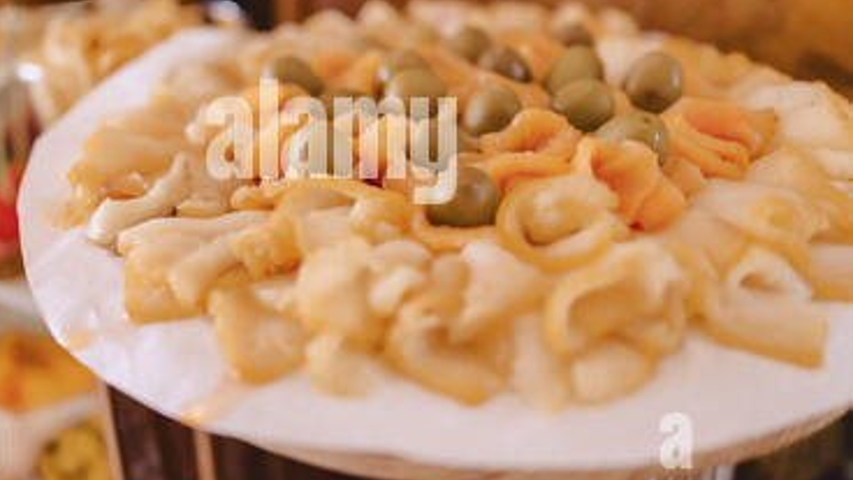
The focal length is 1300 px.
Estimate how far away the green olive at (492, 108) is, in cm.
46.5
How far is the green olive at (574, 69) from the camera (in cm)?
49.4
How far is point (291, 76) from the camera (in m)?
0.497
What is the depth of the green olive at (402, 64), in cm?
49.1
